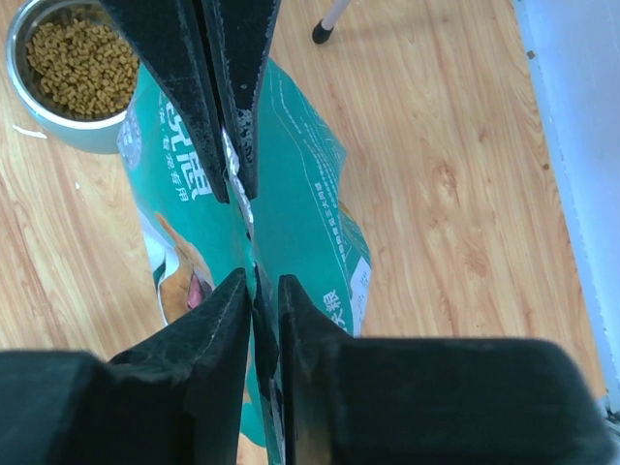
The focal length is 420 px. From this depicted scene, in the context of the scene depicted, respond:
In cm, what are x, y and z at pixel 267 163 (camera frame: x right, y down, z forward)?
(-1.9, -3.0, 18.1)

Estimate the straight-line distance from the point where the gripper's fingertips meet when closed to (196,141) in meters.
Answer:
0.06

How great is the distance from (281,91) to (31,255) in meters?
0.36

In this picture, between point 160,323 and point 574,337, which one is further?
point 574,337

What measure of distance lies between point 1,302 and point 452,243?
1.713ft

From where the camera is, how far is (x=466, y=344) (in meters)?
0.04

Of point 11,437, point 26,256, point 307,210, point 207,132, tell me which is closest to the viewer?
point 11,437

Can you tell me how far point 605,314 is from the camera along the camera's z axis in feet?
2.00

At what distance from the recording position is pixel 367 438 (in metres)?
0.03

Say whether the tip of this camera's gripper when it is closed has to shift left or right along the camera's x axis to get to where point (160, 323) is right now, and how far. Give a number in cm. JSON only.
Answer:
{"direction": "left", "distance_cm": 15.0}

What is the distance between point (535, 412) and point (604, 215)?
0.64 meters

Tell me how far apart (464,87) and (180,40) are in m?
0.52

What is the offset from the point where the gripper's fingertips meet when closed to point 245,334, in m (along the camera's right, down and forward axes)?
(-0.003, 0.015, -0.019)

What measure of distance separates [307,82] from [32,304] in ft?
1.27

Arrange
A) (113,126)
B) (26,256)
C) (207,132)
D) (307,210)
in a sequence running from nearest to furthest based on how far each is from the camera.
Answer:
(207,132) → (307,210) → (113,126) → (26,256)

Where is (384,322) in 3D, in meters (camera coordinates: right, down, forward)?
(0.090, 0.110, 0.520)

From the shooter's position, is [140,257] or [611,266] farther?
[611,266]

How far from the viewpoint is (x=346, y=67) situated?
491 mm

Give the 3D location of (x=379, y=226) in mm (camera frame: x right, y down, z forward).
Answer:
(83, -8, 512)

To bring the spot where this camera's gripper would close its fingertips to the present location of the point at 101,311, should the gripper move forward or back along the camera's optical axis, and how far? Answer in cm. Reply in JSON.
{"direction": "forward", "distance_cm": 28.8}

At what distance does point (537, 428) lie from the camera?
0.03m

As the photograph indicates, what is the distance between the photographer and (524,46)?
55.6cm

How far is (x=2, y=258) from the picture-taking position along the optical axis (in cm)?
40.8

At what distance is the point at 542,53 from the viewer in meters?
0.56

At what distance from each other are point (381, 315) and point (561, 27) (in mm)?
416

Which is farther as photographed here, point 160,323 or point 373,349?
point 160,323

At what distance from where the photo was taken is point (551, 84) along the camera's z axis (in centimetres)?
56.3
